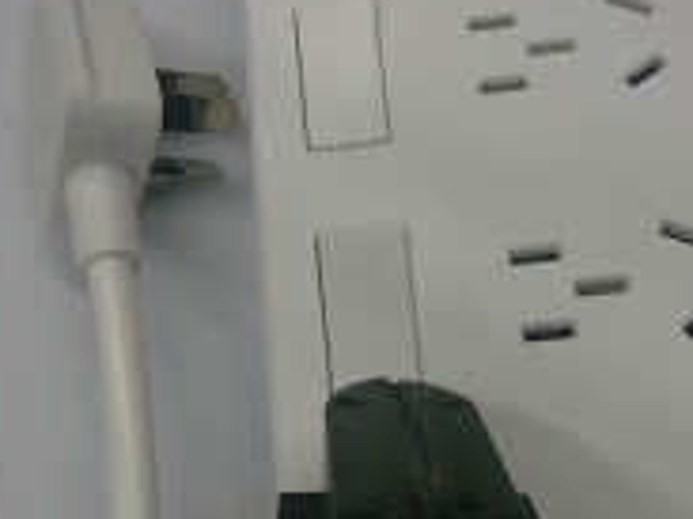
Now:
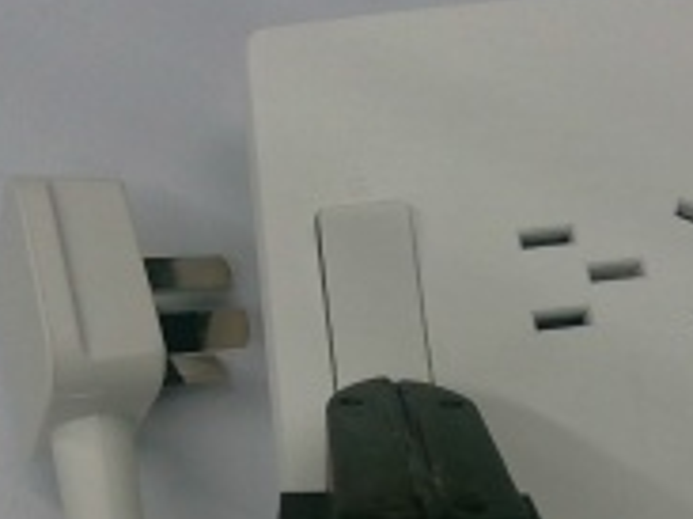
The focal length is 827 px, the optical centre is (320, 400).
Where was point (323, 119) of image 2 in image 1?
out of view
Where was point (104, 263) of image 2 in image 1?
[114, 35]
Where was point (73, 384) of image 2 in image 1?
[83, 120]
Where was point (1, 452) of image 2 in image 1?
[25, 243]
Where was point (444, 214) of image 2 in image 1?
[405, 6]
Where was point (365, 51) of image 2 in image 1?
out of view
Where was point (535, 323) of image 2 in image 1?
[481, 90]
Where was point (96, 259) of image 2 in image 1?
[107, 32]
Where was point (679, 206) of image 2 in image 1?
out of view
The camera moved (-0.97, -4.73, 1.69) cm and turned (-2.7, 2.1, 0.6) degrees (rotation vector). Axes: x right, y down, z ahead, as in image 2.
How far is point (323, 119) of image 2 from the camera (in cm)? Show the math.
In image 1: out of view, so can't triangulate
Depth by eye ≈ 12.8 cm
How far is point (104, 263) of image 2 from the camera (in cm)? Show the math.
In image 1: (114, 35)
Lens distortion: small
Corrected for the turn = (114, 35) rotated by (2.7, -2.1, -0.6) degrees = (72, -14)
Parallax in y = -14 − 263 = -277 px
Pixels from centre = -14 − 400 = -414 px
Depth = (focal length × move down − pixels from centre × move ahead) / parallax = (827 × (-4.73) − (-414) × 1.69) / (-277) = (-3911.71 − (-699.66)) / (-277) = -3212.05 / (-277) = 11.6 cm
